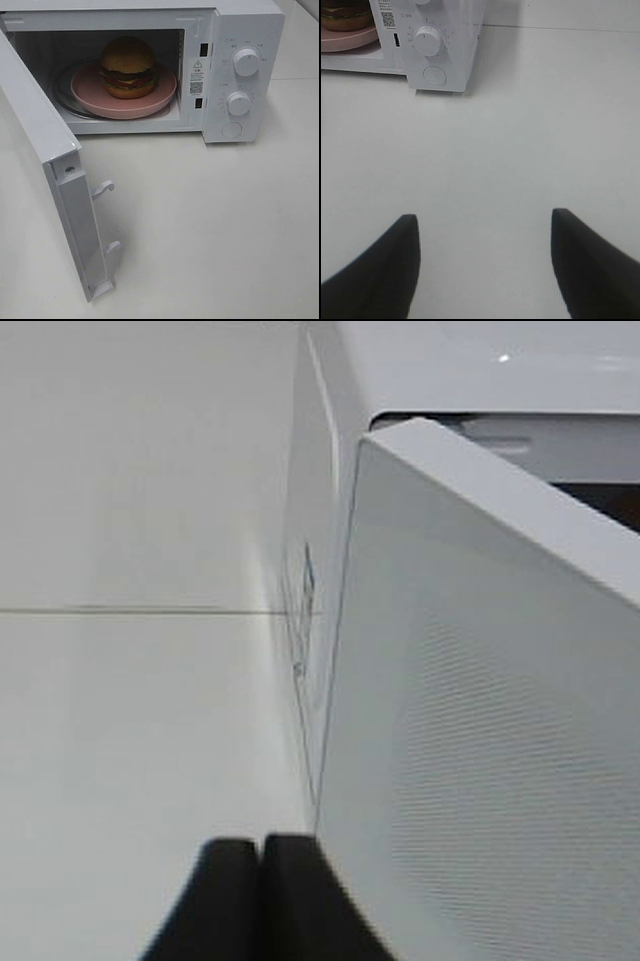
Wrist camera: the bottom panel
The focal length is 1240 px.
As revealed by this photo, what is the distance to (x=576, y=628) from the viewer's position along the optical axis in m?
0.256

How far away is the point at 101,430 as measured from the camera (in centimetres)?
69.6

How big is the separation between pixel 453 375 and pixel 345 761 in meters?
0.118

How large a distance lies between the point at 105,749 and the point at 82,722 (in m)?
0.018

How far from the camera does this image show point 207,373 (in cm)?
77.5

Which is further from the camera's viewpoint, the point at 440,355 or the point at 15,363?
the point at 15,363

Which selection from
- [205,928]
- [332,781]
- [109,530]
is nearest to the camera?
[205,928]

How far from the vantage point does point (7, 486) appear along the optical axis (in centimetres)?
63.7

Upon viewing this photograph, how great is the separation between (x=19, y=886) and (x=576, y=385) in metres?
0.247

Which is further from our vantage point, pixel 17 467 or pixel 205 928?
pixel 17 467

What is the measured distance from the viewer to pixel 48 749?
484 mm

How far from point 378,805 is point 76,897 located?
0.139 meters

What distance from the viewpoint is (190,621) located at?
551 millimetres

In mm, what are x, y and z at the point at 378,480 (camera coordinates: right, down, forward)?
(14, -40, 311)

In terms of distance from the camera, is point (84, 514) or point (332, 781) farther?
point (84, 514)

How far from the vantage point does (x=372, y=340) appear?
0.387m

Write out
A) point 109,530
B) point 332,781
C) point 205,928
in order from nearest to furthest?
point 205,928, point 332,781, point 109,530

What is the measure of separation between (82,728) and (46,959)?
116mm

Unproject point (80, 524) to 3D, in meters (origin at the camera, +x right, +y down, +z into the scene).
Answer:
(-0.118, -0.057, 0.615)

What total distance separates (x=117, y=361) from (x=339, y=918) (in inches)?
28.15

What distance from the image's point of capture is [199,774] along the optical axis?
0.479 m

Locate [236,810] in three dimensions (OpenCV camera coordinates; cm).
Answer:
(-3.1, 6.4, 46.3)

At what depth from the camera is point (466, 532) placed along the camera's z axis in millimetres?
282
